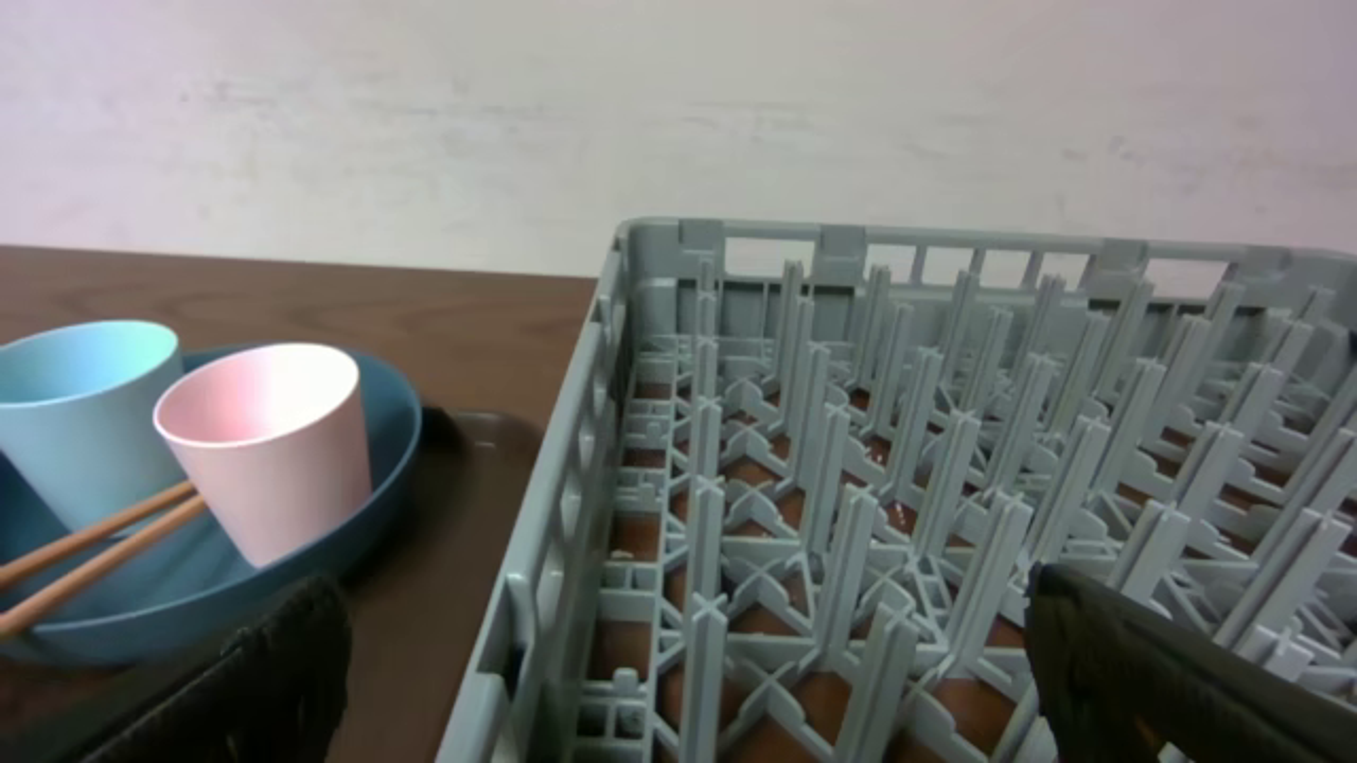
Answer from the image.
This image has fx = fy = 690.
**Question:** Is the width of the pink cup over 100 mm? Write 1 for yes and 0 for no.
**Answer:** 0

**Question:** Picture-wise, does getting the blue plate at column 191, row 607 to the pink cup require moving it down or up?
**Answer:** Up.

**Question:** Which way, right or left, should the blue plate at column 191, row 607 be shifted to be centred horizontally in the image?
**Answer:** Right.

